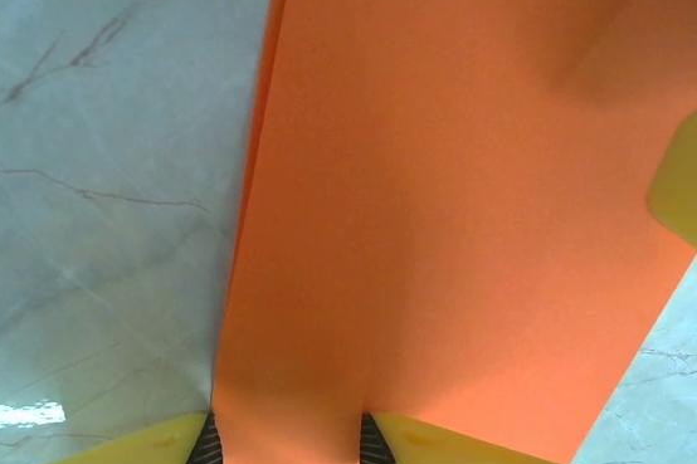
**Question:** Horizontal alignment with the sheet at pixel x=446, y=199 requires moving which way, left or right?
a) left
b) right
**Answer:** b) right

